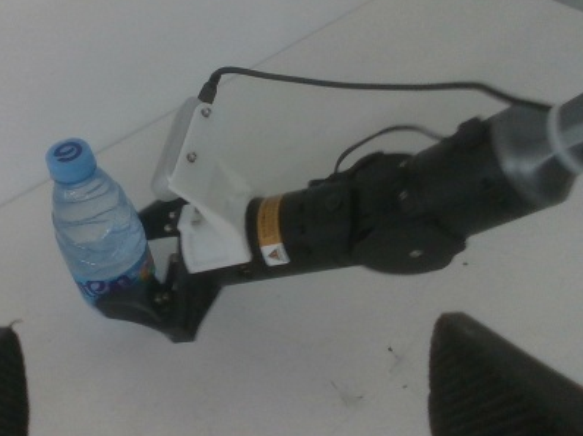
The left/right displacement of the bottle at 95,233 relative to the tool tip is 8.4 centimeters left.
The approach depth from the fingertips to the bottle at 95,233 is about 33.4 centimeters.
